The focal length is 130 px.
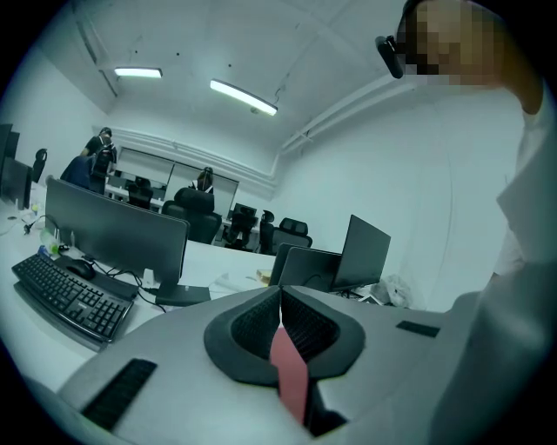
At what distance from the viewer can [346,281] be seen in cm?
58.5

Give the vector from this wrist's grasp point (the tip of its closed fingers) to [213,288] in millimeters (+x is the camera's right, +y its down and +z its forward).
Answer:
(-286, 225, 378)

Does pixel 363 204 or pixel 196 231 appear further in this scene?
pixel 363 204

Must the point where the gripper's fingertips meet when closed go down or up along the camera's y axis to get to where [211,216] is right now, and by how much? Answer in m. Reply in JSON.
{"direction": "up", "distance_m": 0.100}

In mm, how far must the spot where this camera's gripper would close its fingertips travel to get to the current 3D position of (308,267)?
532

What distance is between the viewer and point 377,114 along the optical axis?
127.6 centimetres

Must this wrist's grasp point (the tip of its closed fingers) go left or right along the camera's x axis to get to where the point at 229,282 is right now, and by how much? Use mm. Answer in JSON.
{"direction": "left", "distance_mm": 227}

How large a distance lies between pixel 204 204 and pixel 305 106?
2.51 m

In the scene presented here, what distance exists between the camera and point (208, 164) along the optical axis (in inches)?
113.04

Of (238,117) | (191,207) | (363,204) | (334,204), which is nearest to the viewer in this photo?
(191,207)

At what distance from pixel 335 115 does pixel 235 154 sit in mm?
2355

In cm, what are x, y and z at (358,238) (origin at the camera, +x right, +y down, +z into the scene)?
(38.1, 8.0, 58.2)

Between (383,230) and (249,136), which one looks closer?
(383,230)

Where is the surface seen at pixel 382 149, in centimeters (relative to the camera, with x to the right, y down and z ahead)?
(121.2, -86.6, 120.1)

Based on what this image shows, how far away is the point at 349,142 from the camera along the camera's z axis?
168.9cm

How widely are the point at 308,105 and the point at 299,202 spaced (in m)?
1.87

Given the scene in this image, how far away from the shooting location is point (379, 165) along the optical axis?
1.22 metres

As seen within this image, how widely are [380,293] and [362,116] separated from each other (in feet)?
7.68

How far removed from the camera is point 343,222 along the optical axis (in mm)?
1538

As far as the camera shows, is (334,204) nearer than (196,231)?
No

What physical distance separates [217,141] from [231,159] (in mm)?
819

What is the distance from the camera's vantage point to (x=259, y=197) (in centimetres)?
352.2

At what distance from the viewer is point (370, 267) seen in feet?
2.28

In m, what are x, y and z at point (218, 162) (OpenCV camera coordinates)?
(-1.408, -1.382, 2.702)

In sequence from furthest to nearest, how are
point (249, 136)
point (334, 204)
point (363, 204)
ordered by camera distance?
point (249, 136), point (334, 204), point (363, 204)

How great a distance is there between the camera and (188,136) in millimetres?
2449

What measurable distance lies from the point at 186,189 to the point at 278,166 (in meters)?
2.83
